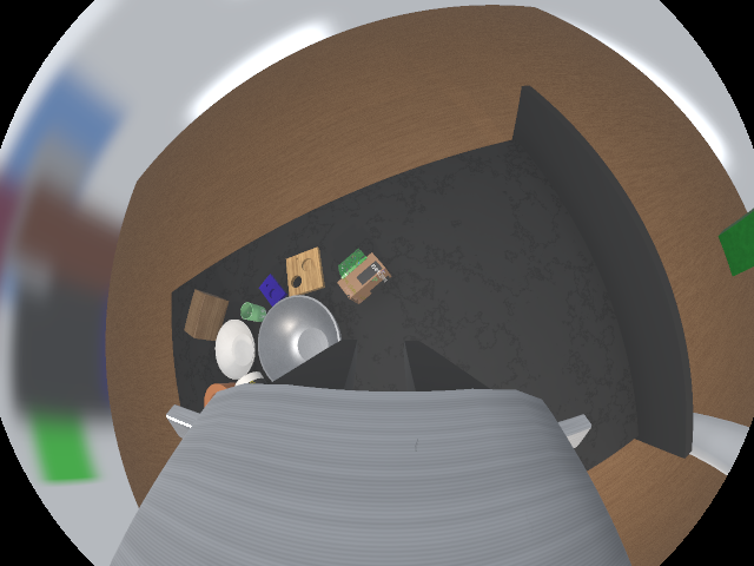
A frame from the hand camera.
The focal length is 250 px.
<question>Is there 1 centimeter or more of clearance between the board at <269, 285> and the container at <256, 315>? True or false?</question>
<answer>True.</answer>
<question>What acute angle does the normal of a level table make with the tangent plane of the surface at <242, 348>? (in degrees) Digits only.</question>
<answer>90</answer>
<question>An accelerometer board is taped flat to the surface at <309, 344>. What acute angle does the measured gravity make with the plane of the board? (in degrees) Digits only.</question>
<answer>90</answer>
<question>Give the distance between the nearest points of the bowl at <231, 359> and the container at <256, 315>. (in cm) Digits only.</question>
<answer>1</answer>
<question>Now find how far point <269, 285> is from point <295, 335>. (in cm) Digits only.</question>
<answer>12</answer>
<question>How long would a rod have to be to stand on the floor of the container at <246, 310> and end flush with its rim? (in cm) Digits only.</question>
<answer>4</answer>
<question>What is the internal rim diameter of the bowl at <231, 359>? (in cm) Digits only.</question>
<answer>12</answer>
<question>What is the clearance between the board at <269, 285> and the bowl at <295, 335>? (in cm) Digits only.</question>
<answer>5</answer>
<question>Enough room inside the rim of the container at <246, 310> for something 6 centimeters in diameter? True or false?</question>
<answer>False.</answer>
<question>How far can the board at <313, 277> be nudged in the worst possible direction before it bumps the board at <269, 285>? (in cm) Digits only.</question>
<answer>1</answer>
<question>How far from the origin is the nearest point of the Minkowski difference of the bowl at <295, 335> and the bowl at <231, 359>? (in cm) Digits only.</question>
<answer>4</answer>
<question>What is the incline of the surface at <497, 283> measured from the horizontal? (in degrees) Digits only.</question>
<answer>0</answer>
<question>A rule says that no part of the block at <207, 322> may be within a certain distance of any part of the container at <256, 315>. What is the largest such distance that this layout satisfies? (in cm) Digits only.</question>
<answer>9</answer>
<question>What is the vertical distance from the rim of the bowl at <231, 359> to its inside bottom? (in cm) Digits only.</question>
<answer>3</answer>
